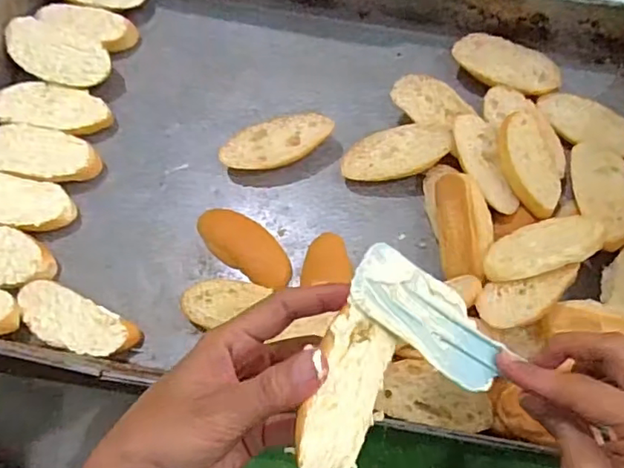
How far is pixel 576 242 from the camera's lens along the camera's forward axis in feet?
1.228

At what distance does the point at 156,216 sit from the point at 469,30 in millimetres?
318

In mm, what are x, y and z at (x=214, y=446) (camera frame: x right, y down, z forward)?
(-40, 91, 242)

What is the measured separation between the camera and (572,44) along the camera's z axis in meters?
0.496

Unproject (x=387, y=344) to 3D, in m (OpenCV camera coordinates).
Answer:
(0.037, 0.053, 0.265)

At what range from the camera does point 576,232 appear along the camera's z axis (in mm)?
382

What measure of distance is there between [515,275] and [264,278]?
0.190 metres

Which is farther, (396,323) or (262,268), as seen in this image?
(262,268)

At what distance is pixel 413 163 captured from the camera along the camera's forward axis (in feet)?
1.511

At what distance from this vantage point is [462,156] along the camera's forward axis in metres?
0.444

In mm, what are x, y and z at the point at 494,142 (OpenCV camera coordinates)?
(150, -74, 454)

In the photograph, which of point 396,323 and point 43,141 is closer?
point 396,323

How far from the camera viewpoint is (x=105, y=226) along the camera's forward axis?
1.614ft

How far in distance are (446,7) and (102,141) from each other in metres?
0.320

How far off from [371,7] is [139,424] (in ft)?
1.373

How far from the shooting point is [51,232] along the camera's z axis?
483 millimetres

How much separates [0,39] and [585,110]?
1.643 feet

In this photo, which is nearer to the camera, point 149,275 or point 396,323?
point 396,323

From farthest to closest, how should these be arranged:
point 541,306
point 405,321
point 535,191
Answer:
point 535,191 > point 541,306 > point 405,321

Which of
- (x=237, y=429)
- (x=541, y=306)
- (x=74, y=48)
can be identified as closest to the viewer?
(x=237, y=429)

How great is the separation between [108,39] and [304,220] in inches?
9.40

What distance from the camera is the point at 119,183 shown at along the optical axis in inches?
19.91

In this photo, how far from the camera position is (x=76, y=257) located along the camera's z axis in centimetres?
48.0
